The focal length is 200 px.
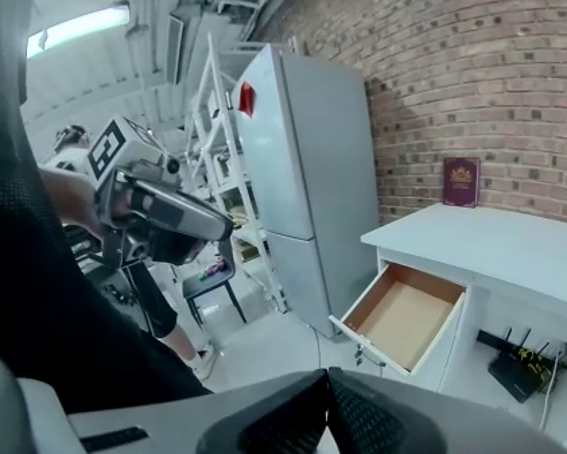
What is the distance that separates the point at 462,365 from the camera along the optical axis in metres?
0.604

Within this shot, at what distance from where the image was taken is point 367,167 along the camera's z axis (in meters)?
1.058

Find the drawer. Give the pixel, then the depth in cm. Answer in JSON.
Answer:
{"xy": [403, 314], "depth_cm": 56.0}

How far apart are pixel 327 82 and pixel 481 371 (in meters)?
1.590

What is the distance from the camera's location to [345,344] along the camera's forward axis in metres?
1.026

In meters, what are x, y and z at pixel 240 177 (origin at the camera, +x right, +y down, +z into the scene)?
(-0.270, -0.310, 1.308)

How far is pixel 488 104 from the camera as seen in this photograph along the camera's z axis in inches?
20.93

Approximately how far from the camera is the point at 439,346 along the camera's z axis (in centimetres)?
36.8

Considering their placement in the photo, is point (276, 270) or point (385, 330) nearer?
point (385, 330)

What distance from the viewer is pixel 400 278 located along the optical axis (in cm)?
65.9

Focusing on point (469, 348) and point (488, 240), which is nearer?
point (488, 240)

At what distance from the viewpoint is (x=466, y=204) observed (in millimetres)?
685

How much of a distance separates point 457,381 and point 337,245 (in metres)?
0.922

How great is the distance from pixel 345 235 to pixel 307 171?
0.383 metres

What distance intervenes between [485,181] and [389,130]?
56.4cm

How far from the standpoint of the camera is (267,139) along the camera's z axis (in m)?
0.946

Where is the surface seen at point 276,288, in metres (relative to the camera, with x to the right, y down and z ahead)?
(-0.058, 0.447, 1.453)

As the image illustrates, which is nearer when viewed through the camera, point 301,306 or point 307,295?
point 307,295
